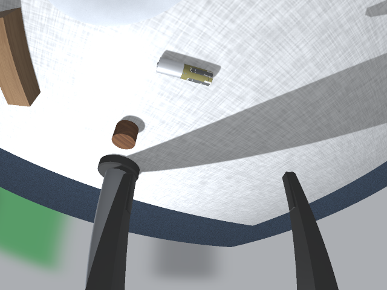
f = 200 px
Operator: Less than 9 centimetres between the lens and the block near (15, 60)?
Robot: No.
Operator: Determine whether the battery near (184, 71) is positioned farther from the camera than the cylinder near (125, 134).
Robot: No.
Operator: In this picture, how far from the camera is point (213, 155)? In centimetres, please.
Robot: Roughly 37 centimetres.
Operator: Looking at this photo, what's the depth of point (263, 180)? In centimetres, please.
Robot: Roughly 45 centimetres.
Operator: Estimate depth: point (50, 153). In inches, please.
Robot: Roughly 15 inches.
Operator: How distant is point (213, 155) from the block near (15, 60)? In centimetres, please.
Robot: Roughly 35 centimetres.
